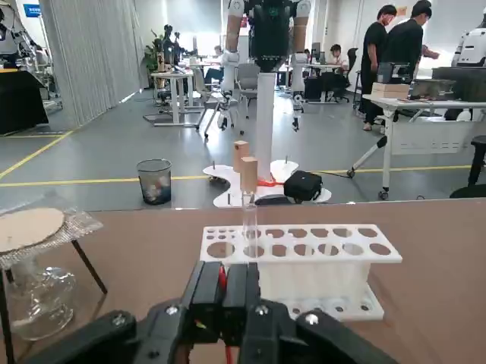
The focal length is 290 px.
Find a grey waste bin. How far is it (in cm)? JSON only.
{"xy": [154, 171], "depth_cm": 209.6}
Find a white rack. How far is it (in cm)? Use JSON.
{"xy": [313, 265], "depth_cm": 32.8}
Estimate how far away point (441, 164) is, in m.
3.079
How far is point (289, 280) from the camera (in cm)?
34.7
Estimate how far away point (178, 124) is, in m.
4.441
